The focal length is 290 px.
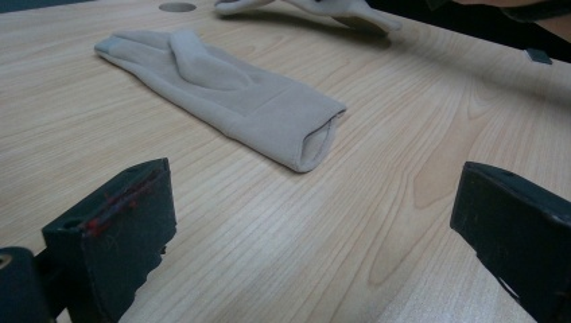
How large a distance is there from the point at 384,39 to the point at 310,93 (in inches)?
7.30

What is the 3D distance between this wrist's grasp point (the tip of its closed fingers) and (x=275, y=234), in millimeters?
45

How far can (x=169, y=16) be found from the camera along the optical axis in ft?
1.224

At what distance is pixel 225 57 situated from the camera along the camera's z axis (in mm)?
286

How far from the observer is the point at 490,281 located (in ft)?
0.441

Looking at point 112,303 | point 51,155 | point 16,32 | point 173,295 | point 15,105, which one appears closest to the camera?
point 112,303

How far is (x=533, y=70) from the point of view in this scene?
33.1 centimetres

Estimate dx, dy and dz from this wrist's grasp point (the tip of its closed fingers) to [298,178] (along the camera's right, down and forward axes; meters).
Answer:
(-0.002, 0.002, 0.062)

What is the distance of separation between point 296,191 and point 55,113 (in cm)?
17.9

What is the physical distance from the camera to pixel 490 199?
0.246 ft

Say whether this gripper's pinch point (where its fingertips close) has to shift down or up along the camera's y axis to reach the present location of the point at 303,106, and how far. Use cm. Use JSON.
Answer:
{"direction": "up", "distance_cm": 5.1}

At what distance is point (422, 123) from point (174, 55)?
0.731 ft

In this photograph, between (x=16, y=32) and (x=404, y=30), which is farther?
(x=404, y=30)

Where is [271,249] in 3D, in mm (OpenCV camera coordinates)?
(-7, 42, 139)

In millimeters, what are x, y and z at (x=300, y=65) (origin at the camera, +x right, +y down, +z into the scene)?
(15, -98, 295)

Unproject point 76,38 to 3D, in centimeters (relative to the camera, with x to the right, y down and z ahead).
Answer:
(-21.9, -12.9, 30.2)

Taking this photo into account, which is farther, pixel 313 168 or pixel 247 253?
pixel 313 168

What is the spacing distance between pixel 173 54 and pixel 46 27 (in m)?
0.172

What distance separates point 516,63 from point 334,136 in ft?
0.952

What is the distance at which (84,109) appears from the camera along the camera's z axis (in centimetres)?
21.0

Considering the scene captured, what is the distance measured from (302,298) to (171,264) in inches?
2.33

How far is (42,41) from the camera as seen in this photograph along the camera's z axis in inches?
11.43

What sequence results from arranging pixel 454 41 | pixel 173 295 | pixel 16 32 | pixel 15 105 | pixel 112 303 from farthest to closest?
pixel 454 41, pixel 16 32, pixel 15 105, pixel 173 295, pixel 112 303

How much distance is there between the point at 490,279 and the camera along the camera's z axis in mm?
136

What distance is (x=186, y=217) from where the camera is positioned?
0.148 m

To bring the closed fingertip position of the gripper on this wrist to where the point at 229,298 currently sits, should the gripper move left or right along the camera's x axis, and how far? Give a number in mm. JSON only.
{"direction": "left", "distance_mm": 33}

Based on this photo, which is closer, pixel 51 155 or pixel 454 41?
pixel 51 155
